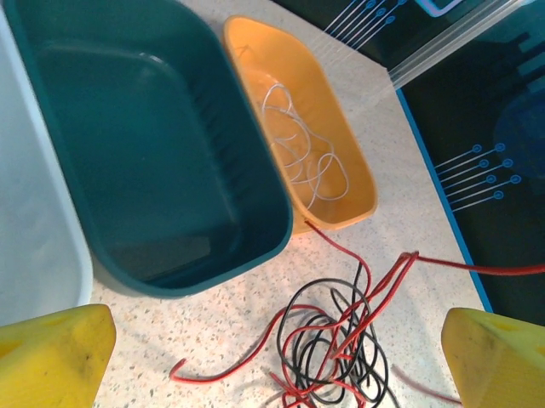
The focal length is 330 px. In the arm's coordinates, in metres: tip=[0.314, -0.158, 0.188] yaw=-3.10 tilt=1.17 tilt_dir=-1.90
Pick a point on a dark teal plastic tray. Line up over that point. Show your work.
Dark teal plastic tray: pixel (180, 199)
Spot straight below the gripper: (99, 367)
Offset right in the image ≈ 0.030 m
Offset up in the image ≈ 0.135 m
Image right, in the arm's axes = (cos(yaw), sin(yaw)) = (cos(-3.10), sin(-3.10)) = (-0.999, -0.042)
Image up, in the arm's axes = (-sin(yaw), cos(yaw)) = (0.042, -0.999)
Move = offset right * image right + offset up * image up = 0.030 * (-0.999, -0.042) + 0.135 * (0.042, -0.999) = (-0.024, -0.136) m
Goal = tip + move = (0.314, -0.158) + (-0.024, -0.136) = (0.290, -0.294) m
Distance to move = sqrt((-0.024)^2 + (-0.136)^2) = 0.138 m
Lined up before the move (within 0.02 m)? 0.138 >= 0.02, so no
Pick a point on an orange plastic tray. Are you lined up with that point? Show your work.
Orange plastic tray: pixel (267, 57)
Spot straight below the gripper: (99, 367)
Offset right in the image ≈ 0.093 m
Offset up in the image ≈ 0.357 m
Image right, in the arm's axes = (cos(yaw), sin(yaw)) = (cos(-3.10), sin(-3.10)) = (-0.999, -0.042)
Image up, in the arm's axes = (-sin(yaw), cos(yaw)) = (0.042, -0.999)
Move = offset right * image right + offset up * image up = 0.093 * (-0.999, -0.042) + 0.357 * (0.042, -0.999) = (-0.078, -0.361) m
Goal = tip + move = (0.314, -0.158) + (-0.078, -0.361) = (0.236, -0.519) m
Distance to move = sqrt((-0.078)^2 + (-0.361)^2) = 0.369 m
Lined up (within 0.02 m)? 0.369 >= 0.02, so no
